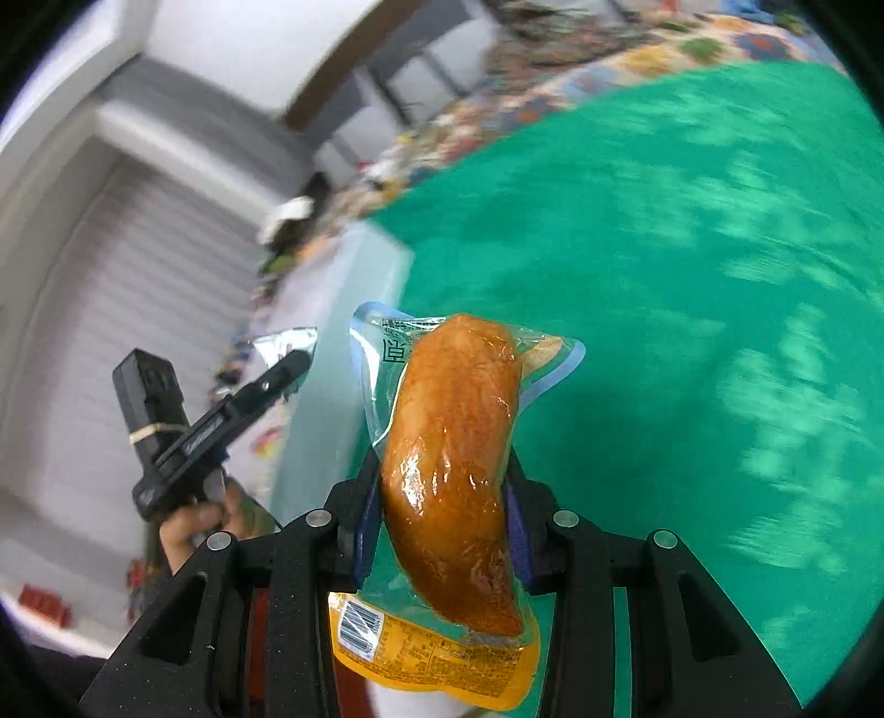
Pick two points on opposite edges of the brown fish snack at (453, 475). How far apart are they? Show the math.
True size ≈ 3.5 cm
Edges: (382, 475), (502, 475)
Apparent size = 502 - 382 = 120 px
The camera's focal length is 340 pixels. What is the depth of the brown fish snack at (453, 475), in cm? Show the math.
Distance from the camera = focal length · true size / apparent size = 340 · 3.5 / 120 = 9.9 cm
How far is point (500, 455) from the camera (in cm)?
9.6
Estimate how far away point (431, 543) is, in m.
0.087
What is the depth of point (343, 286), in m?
0.445
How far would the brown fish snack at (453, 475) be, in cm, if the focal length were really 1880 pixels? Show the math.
Distance from the camera = focal length · true size / apparent size = 1880 · 3.5 / 120 = 54.8 cm
